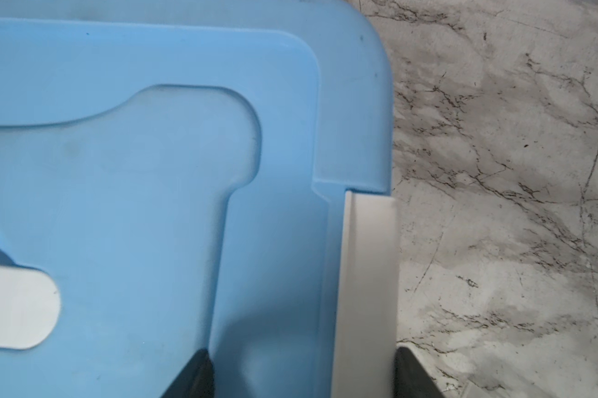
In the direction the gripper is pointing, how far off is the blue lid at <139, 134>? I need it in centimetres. About 5.0 cm
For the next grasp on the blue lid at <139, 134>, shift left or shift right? Left
